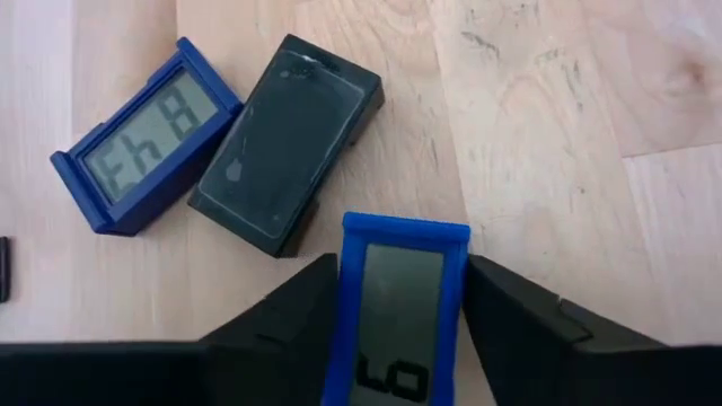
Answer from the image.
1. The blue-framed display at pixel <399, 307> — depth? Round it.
It's roughly 9 centimetres from the lens.
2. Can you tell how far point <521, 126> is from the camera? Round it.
Somewhere near 10 centimetres.
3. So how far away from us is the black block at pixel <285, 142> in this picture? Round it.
Looks like 10 centimetres.
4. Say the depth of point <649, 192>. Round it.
Roughly 9 centimetres from the viewpoint.
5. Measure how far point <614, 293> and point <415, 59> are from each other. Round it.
They're about 8 centimetres apart.
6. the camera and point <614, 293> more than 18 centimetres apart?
Nope.
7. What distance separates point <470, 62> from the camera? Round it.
It's about 10 centimetres away.
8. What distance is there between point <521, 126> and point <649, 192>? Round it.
They're about 4 centimetres apart.
